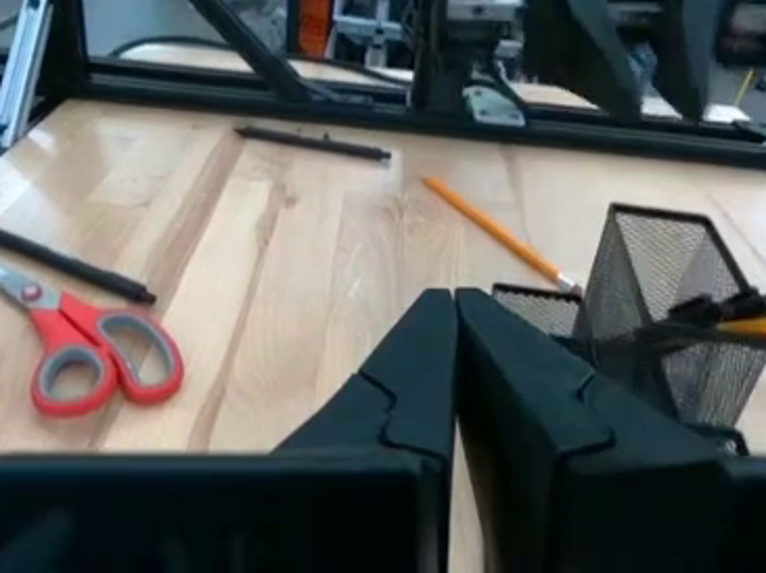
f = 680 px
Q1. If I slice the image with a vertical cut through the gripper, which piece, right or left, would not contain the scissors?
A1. Right.

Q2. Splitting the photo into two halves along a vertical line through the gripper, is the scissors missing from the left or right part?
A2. Right.

